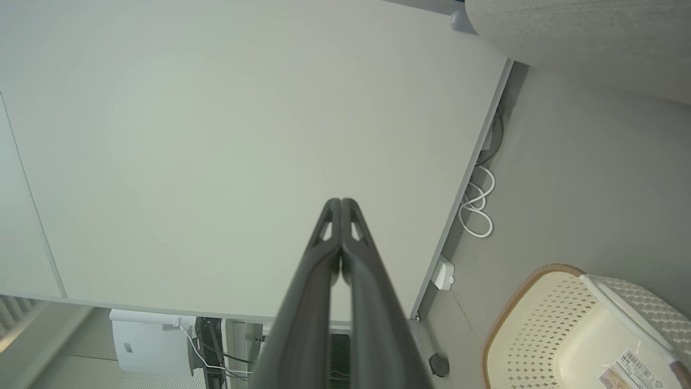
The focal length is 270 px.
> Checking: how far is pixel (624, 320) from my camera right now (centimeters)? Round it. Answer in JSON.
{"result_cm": 24}
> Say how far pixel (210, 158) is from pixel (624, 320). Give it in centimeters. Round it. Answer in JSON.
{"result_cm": 75}
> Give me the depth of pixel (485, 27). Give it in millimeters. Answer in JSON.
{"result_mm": 323}
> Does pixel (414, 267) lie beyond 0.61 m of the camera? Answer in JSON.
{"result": true}
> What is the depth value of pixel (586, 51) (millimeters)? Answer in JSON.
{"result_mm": 205}
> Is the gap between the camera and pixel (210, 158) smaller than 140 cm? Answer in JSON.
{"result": true}
